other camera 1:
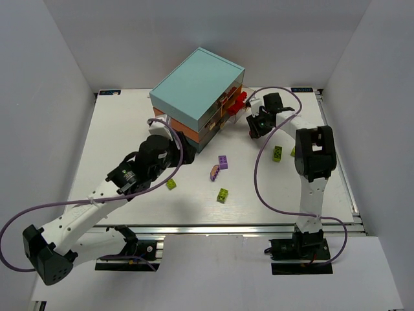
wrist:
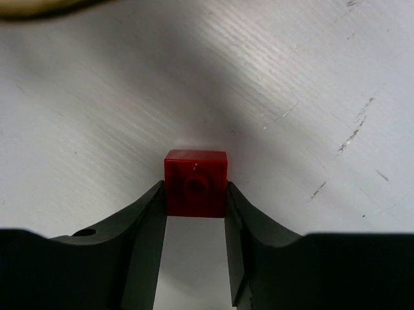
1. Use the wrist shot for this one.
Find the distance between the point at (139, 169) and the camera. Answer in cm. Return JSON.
{"estimate_cm": 15.1}
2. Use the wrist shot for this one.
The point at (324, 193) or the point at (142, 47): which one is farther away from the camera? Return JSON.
{"estimate": "point at (324, 193)"}
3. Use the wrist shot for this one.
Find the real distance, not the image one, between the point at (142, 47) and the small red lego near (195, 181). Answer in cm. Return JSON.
{"estimate_cm": 7.5}
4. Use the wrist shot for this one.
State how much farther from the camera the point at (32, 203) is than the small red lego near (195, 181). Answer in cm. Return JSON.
{"estimate_cm": 2.8}
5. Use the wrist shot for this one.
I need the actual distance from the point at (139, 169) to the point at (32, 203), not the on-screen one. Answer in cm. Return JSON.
{"estimate_cm": 7.5}
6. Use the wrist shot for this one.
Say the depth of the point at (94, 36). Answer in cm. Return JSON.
{"estimate_cm": 13.0}
